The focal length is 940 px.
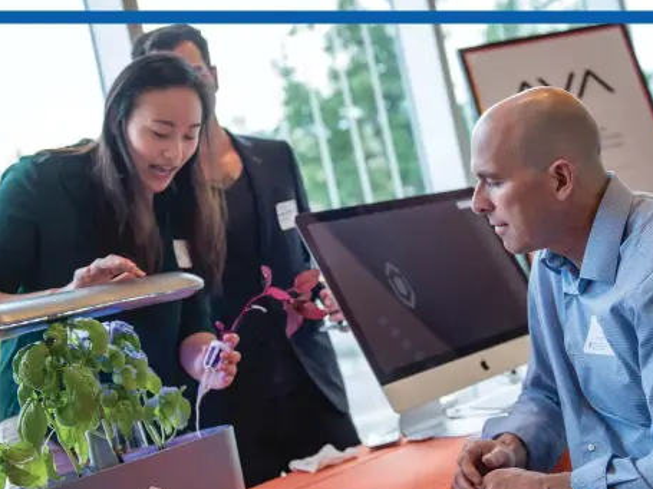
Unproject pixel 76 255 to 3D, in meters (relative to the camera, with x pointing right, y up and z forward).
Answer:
(-0.62, -0.03, 2.35)

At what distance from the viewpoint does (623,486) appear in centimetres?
160

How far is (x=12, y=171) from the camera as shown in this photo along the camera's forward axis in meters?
2.36

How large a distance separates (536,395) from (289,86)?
1.77 metres

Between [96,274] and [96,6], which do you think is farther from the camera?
[96,6]

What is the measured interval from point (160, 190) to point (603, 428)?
130cm

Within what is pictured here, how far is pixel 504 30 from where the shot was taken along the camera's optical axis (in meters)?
4.21

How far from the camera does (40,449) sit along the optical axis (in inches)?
61.3

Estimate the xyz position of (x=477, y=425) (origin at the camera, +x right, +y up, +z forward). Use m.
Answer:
(0.39, -0.46, 2.40)

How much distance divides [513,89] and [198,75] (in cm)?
132

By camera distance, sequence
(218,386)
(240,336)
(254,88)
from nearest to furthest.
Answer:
(218,386) → (240,336) → (254,88)

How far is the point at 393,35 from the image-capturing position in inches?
152

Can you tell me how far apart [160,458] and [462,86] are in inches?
101

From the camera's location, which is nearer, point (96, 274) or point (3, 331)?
point (3, 331)

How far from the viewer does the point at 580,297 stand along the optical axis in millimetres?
1805

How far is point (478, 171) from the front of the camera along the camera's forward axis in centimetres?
184

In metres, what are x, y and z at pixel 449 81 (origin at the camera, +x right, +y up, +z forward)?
(0.50, 0.66, 3.79)

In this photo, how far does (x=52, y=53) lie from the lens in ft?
8.83

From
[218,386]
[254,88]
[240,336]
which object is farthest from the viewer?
[254,88]

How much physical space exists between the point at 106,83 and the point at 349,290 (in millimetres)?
987

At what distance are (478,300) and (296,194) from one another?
659mm

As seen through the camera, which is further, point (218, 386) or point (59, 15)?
point (59, 15)

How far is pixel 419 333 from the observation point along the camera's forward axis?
239 centimetres
